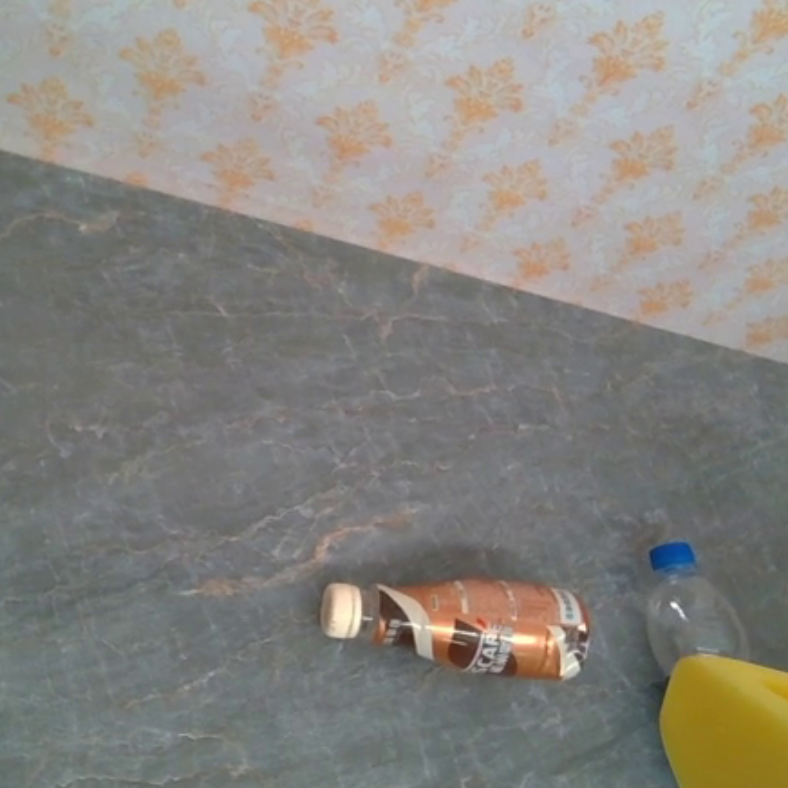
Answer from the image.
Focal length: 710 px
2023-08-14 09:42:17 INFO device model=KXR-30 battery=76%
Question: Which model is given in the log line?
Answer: KXR-30

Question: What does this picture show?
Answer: It shows two bottles and part of a yellow object on a grey marble-patterned surface beside a pale floral-patterned one.

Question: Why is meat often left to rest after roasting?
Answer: Resting helps the meat hold on to its juices when it is cut.

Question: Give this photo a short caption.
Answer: Two bottles on a grey marbled surface

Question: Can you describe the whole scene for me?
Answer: A bottle with a brown and copper label lies on its side on a grey marbled surface. To its right is a clear bottle with a blue cap, partly hidden by a yellow object at the edge of the photo. Behind them is a pale area patterned with orange flowers.

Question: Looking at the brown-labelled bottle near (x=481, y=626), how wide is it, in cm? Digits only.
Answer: 5.1

